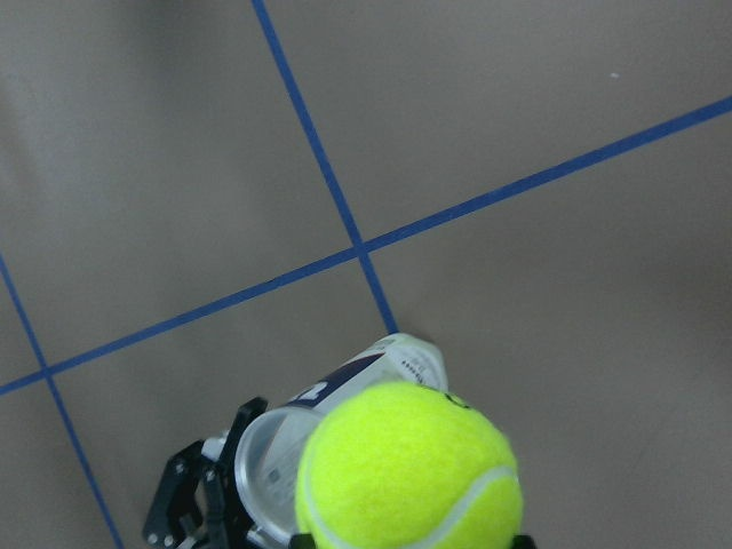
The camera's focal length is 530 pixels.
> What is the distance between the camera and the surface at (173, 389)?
About 21.6 in.
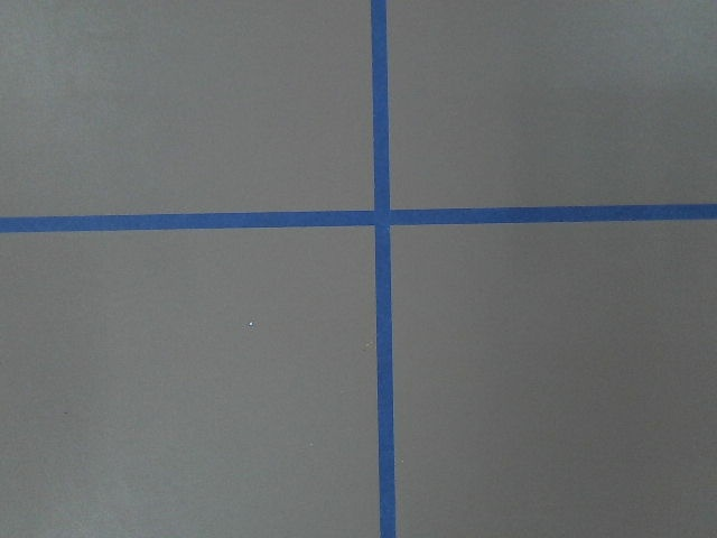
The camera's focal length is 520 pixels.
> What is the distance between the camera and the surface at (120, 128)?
About 13.5 in.
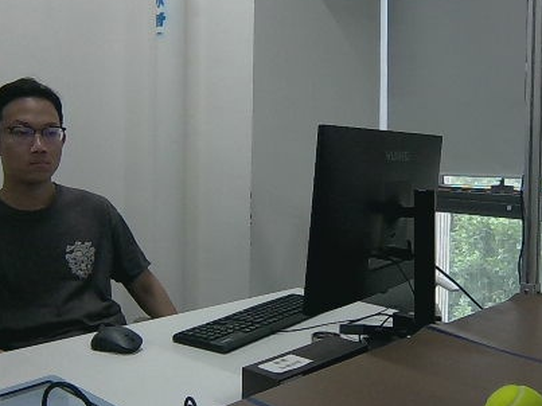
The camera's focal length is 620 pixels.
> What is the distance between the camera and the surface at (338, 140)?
About 40.2 in.
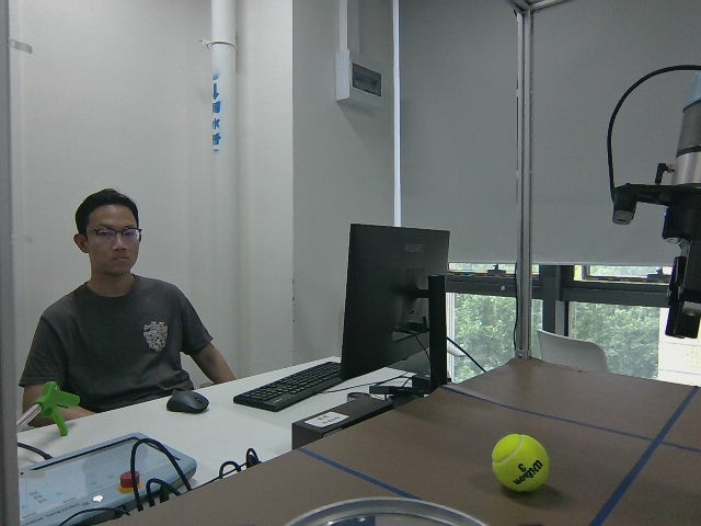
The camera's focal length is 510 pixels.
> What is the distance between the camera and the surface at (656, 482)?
About 25.9 in.
